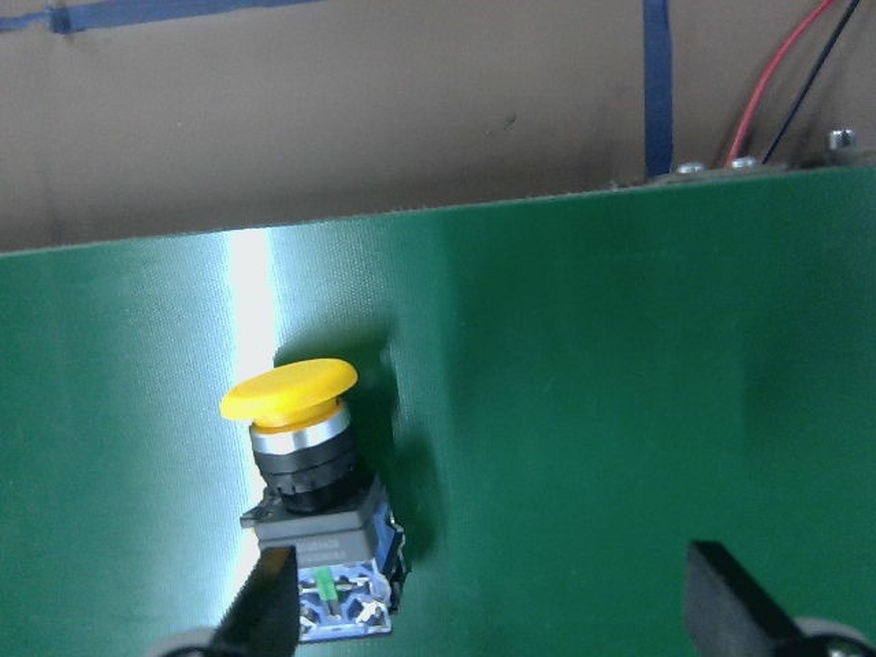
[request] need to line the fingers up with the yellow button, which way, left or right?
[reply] Left
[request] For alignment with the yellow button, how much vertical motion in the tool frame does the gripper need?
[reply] 3.7 centimetres up
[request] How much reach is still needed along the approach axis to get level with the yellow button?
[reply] ~1.9 centimetres
